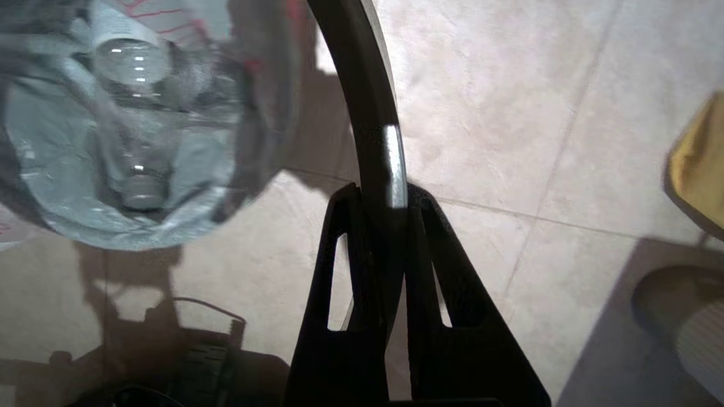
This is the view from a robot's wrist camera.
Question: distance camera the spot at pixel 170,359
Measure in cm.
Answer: 67.3 centimeters.

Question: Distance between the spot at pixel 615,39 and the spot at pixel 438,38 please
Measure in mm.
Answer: 233 millimeters.

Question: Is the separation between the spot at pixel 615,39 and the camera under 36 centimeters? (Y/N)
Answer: N.

